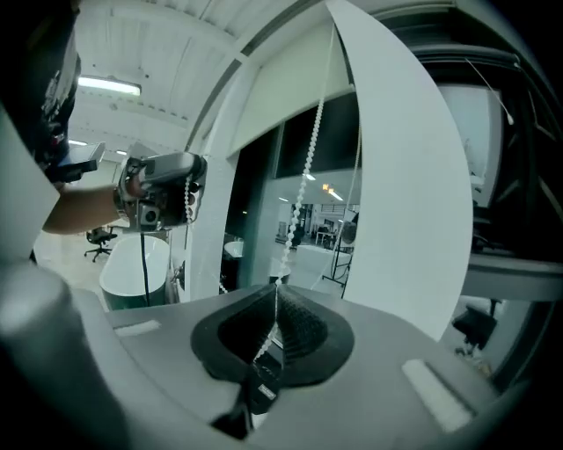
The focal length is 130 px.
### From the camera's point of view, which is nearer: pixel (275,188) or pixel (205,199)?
Checking pixel (275,188) against pixel (205,199), the one with less depth is pixel (205,199).

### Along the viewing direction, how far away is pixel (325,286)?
In camera coordinates, pixel (325,286) has a depth of 225.2 cm.

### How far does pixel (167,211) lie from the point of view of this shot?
The distance between the camera and pixel (167,211) comes out to 16.9 cm.

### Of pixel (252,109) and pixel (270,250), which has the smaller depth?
For pixel (252,109) versus pixel (270,250), closer to the camera is pixel (252,109).

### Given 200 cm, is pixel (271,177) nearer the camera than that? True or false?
true

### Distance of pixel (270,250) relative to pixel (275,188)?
The distance of pixel (275,188) from pixel (270,250) is about 48.0 cm.

